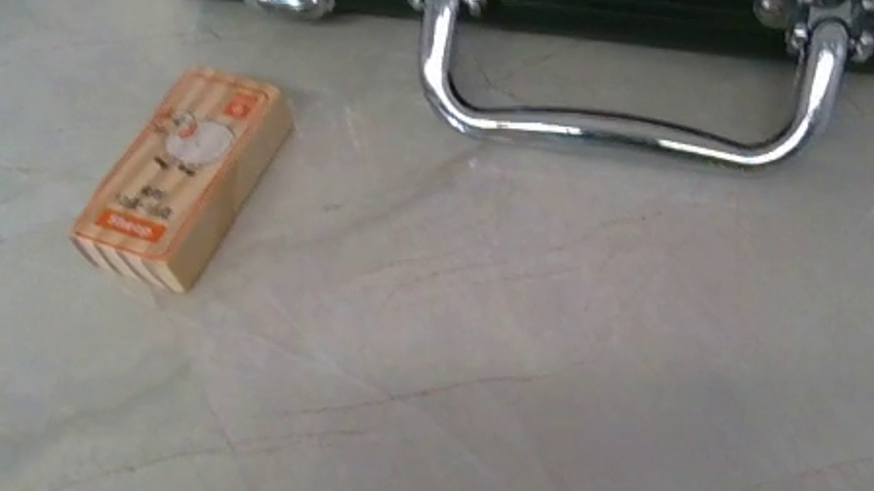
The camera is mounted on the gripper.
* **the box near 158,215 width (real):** 32 mm
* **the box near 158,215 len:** 61 mm
